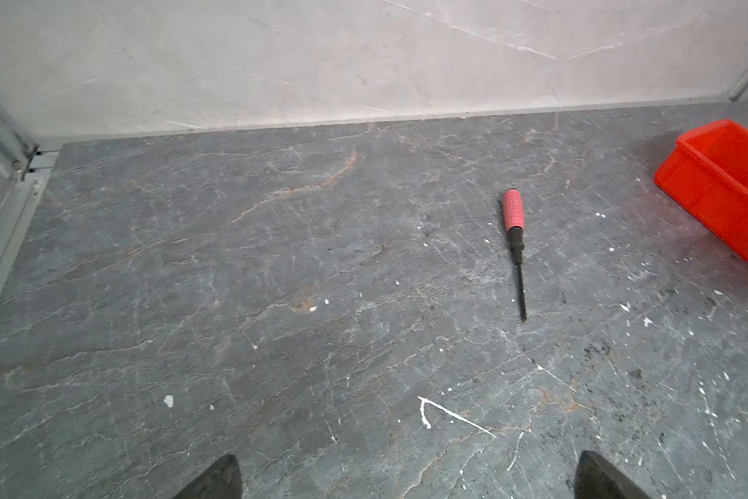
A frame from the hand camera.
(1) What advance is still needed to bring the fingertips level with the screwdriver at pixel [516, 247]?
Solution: That'd be 290 mm.
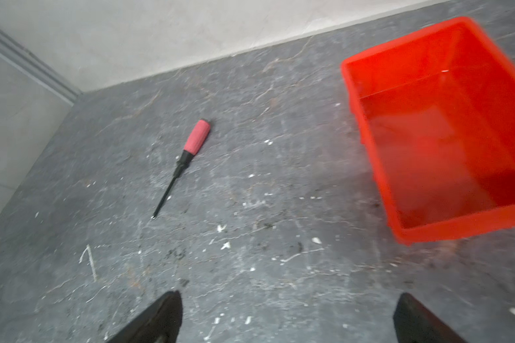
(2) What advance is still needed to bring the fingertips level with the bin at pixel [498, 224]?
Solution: That'd be 53 mm.
